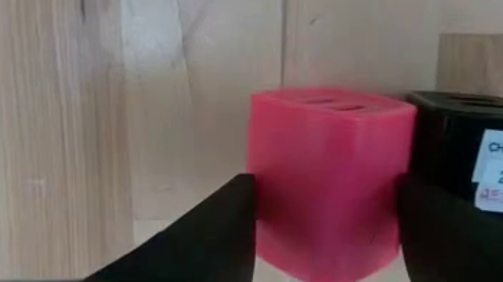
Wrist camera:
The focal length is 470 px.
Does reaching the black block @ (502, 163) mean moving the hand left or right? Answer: right
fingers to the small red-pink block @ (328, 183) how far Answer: 1.6cm
